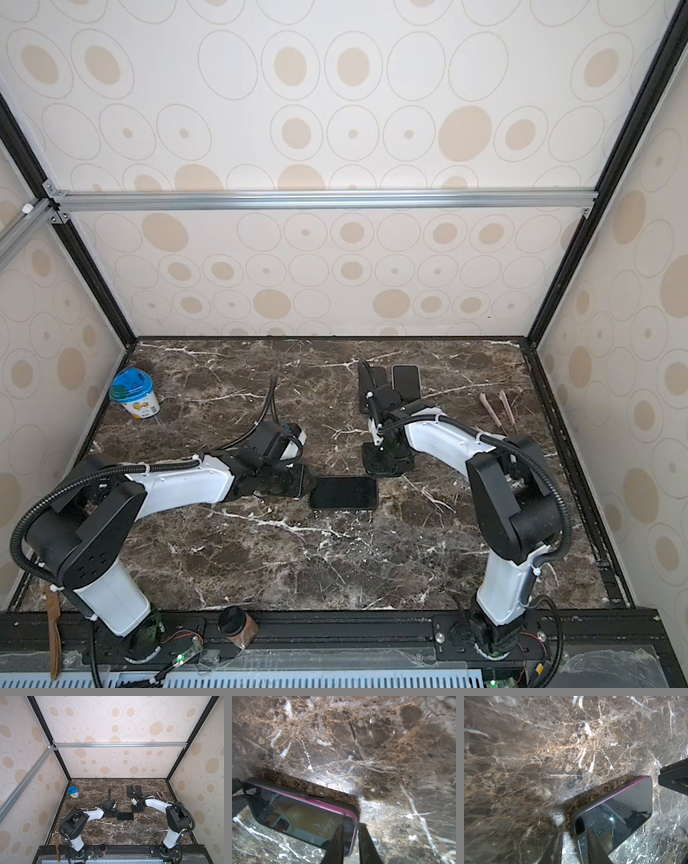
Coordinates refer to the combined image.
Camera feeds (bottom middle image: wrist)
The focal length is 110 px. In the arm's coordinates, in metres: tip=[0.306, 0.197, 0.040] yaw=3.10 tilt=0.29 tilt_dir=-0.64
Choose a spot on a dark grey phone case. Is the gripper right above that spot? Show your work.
Dark grey phone case: pixel (297, 793)
Where the gripper would land: (355, 814)
Error right in the image ≈ -0.068 m
Error up in the image ≈ 0.015 m
Image right, in the arm's axes = (cos(yaw), sin(yaw)) = (cos(3.10), sin(3.10)) = (-0.999, 0.042)
Image up, in the arm's axes = (-sin(yaw), cos(yaw)) = (-0.042, -0.999)
Move = error right × image right + error up × image up = -0.068 × (-0.999, 0.042) + 0.015 × (-0.042, -0.999) = (0.067, -0.018) m
Target = tip + move = (0.306, 0.197) + (0.067, -0.018) = (0.373, 0.179) m
Distance to move = √(0.067² + (-0.018)²) = 0.069 m
Lined up (within 0.02 m)? 0.069 ≥ 0.02, so no
